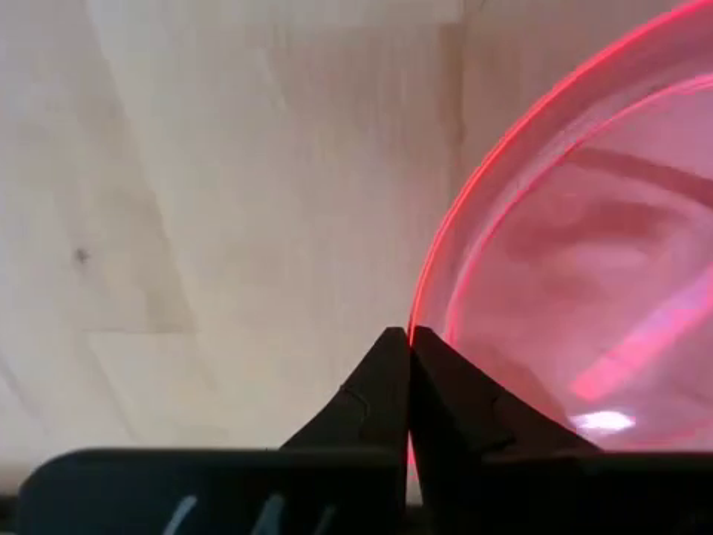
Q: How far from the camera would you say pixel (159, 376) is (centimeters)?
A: 18.1 cm.
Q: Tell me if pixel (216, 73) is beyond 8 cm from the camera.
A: Yes.
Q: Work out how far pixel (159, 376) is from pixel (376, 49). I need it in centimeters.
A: 13.9 cm.
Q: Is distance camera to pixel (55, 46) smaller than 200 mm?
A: Yes.
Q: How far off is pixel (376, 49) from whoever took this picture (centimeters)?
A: 11.3 cm.
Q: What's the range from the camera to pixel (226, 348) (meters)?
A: 0.171 m.
